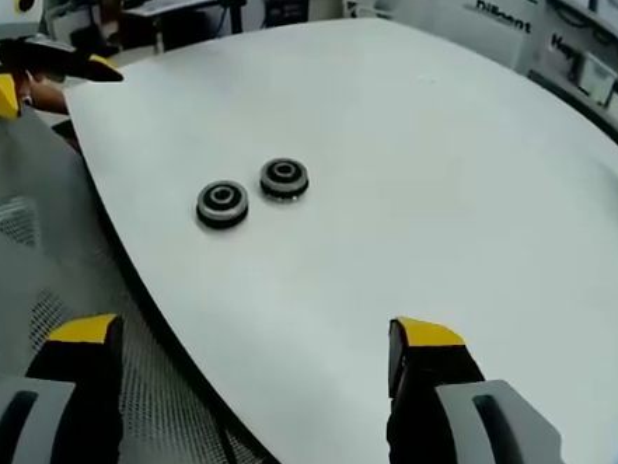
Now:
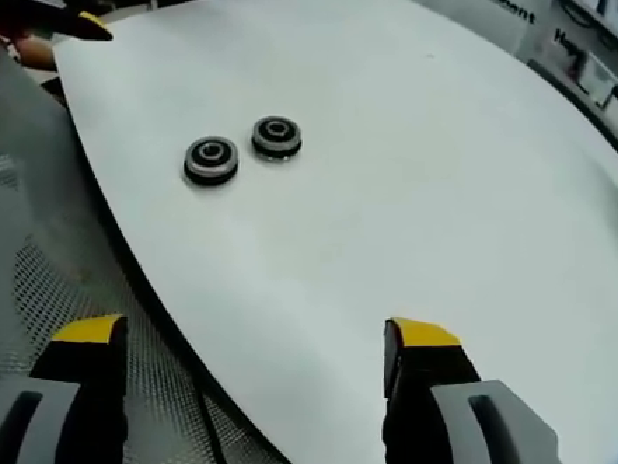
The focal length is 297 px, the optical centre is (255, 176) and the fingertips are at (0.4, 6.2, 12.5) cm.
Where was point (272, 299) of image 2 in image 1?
[284, 331]
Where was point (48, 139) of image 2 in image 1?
[61, 181]
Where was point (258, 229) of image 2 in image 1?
[269, 267]
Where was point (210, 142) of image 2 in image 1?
[221, 186]
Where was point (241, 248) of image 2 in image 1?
[254, 286]
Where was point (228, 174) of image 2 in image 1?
[239, 216]
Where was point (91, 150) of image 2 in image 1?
[106, 193]
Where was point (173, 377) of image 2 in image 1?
[190, 410]
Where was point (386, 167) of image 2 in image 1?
[391, 198]
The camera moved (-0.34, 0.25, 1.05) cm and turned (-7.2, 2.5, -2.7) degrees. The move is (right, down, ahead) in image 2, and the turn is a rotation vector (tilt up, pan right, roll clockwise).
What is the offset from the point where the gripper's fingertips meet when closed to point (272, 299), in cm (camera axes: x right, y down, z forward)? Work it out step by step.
Match in image 1: (284, 331)
Lens distortion: too large to triangulate
Estimated depth: about 17.4 cm
Right of the camera: about 1.0 cm
Down from the camera: about 7.7 cm
From the fingertips = (right, down, depth) - fingertips = (1.0, 7.7, 17.4) - (0.4, 6.2, 12.5) = (0.6, 1.5, 4.9) cm
Between the fingers? no
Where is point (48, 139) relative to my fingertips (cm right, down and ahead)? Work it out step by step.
Match in image 1: (61, 181)
Lens distortion: too large to triangulate
Estimated depth: about 23.5 cm
Right of the camera: about -20.1 cm
Down from the camera: about -3.6 cm
From the fingertips = (right, down, depth) - fingertips = (-20.1, -3.6, 23.5) - (0.4, 6.2, 12.5) = (-20.5, -9.8, 11.0) cm
Between the fingers? no
